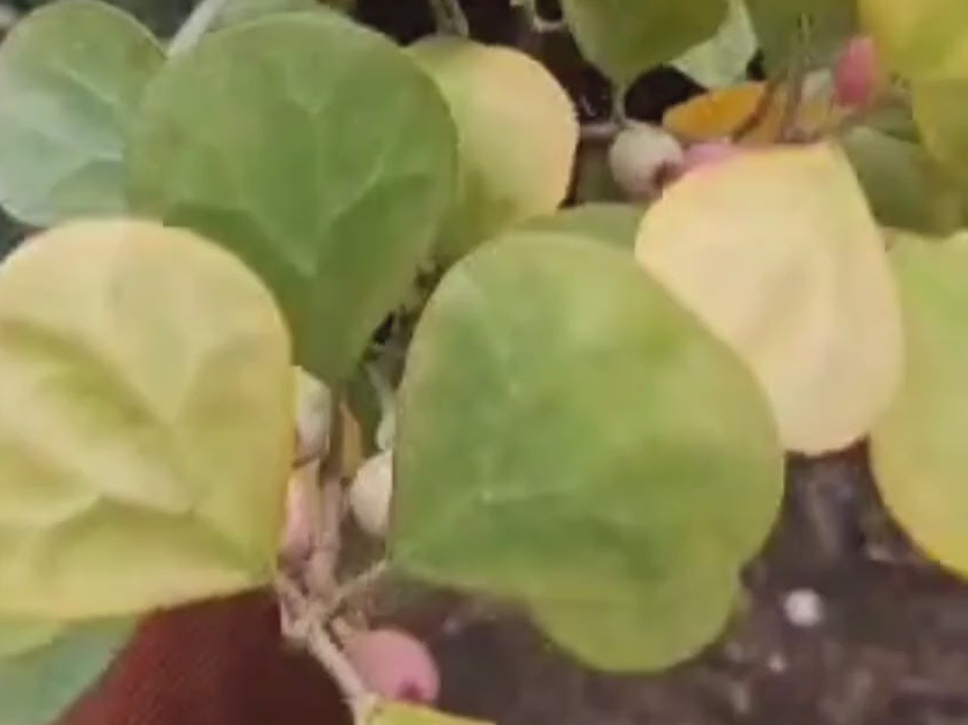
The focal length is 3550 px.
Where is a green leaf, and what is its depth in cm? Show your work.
Position in the image: (582, 450)
Endpoints: (466, 259), (699, 645)
Span in pixels = sqrt((699 - 466)^2 + (645 - 259)^2) = 451 px
True span ≈ 4.1 cm
Depth = focal length * true span / span in pixels = 3550 * 4.1 / 451 = 32.3 cm
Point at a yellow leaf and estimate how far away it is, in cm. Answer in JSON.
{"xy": [100, 428], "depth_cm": 32.2}
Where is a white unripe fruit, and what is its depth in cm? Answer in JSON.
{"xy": [312, 416], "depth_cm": 36.9}
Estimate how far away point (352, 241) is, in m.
0.351
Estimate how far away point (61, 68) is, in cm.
42.7
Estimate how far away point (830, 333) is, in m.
0.322
